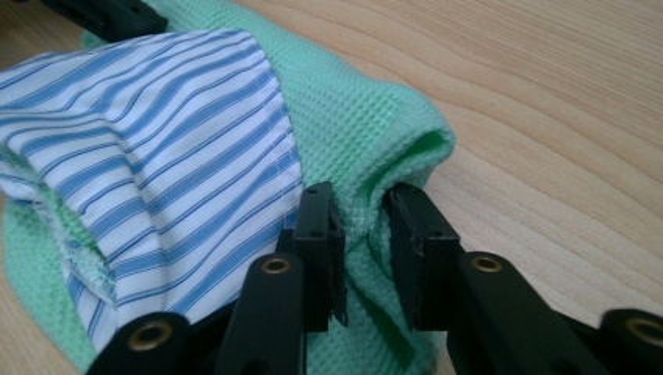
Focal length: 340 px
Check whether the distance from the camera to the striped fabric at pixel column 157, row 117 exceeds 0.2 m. no
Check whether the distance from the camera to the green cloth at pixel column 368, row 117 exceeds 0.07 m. yes
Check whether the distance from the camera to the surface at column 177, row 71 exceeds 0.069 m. yes
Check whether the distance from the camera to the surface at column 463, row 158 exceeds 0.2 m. no
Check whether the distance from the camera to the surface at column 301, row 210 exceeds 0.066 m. yes
